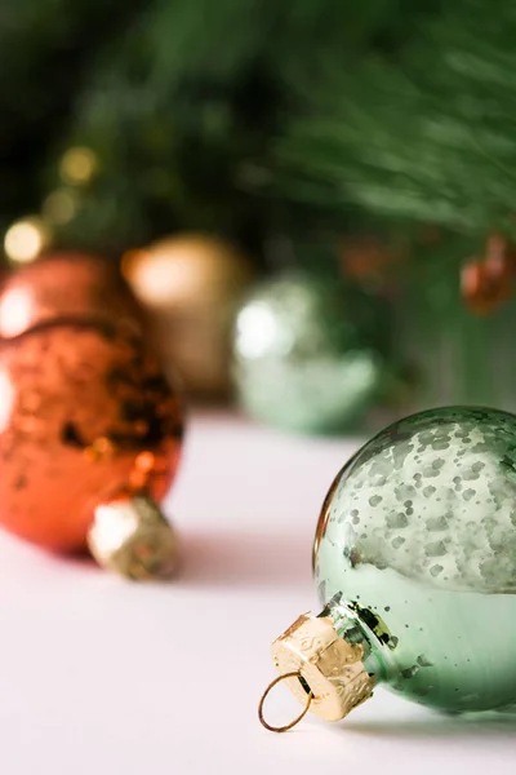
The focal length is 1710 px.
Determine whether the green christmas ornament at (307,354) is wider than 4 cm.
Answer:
yes
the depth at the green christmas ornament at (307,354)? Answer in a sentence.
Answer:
The camera is 56.1 cm from the green christmas ornament at (307,354).
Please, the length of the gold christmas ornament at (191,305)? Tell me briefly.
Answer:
close to 6.0 cm
